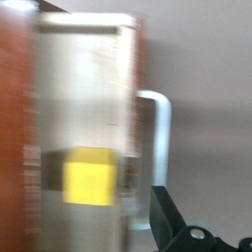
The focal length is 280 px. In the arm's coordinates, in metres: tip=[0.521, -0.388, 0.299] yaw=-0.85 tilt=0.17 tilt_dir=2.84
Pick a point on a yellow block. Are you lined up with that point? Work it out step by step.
Yellow block: at (88, 177)
Going straight down, the gripper lands at: (97, 114)
Error right in the image ~ -0.007 m
Error up in the image ~ -0.062 m
Image right, in the arm's axes = (cos(yaw), sin(yaw)) = (cos(-0.85), sin(-0.85)) = (0.660, -0.751)
Image up, in the arm's axes = (-sin(yaw), cos(yaw)) = (0.751, 0.660)
Move = error right * image right + error up * image up = -0.007 * (0.660, -0.751) + (-0.062) * (0.751, 0.660) = (-0.051, -0.036) m
Goal = tip + move = (0.521, -0.388) + (-0.051, -0.036) = (0.470, -0.424) m
Length of the move = sqrt((-0.051)**2 + (-0.036)**2) = 0.062 m
Lined up (within 0.02 m)? 0.062 >= 0.02, so no
